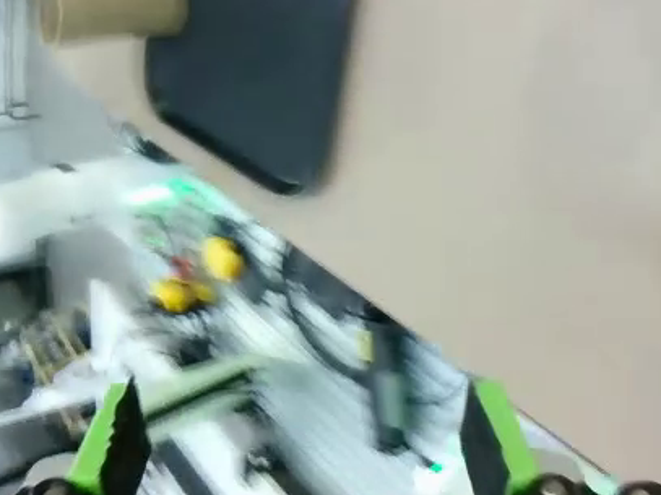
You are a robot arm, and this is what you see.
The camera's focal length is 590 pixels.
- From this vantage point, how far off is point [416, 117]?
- 0.437 m
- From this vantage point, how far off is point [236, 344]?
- 1.012 m
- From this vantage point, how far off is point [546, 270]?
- 0.388 m
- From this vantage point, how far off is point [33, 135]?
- 3.922 m
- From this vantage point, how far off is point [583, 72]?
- 0.333 m
